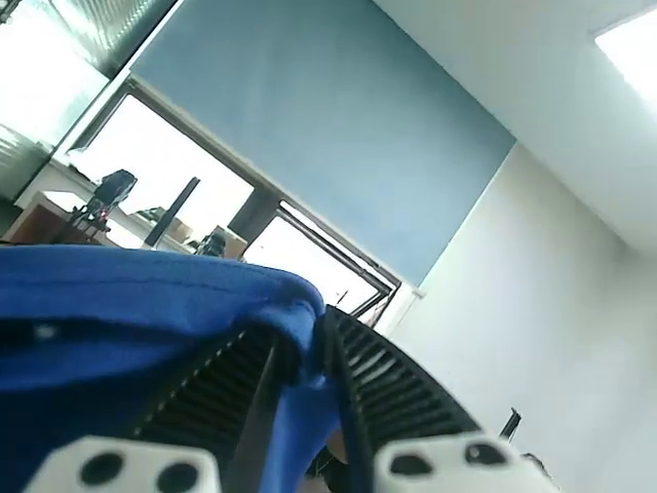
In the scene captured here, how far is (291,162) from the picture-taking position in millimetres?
2165

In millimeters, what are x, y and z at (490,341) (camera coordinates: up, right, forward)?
(-550, 886, 2696)

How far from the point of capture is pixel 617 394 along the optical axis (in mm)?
2690

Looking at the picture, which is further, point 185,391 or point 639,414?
point 639,414

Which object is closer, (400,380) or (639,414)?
(400,380)

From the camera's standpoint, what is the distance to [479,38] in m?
2.12

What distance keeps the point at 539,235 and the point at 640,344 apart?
34.54 inches

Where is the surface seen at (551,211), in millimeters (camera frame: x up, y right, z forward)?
(211, 1261, 2737)

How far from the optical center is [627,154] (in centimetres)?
228.1

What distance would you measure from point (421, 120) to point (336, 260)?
841 millimetres

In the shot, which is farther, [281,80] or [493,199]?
[493,199]

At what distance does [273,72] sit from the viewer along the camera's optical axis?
210.9cm

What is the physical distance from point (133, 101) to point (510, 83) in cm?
174.2

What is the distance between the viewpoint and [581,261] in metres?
2.84

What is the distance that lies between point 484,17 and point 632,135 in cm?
88.5

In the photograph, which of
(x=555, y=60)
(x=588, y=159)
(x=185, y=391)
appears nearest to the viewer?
(x=185, y=391)

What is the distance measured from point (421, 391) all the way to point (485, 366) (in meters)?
2.82

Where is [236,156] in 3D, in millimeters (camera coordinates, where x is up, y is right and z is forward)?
(408, -457, 2092)

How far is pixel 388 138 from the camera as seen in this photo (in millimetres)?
2309

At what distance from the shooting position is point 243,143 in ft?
6.88

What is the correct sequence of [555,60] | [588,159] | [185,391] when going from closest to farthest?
[185,391]
[555,60]
[588,159]

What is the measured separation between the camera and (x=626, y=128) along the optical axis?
2145 mm

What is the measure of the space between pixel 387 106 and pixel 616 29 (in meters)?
0.99
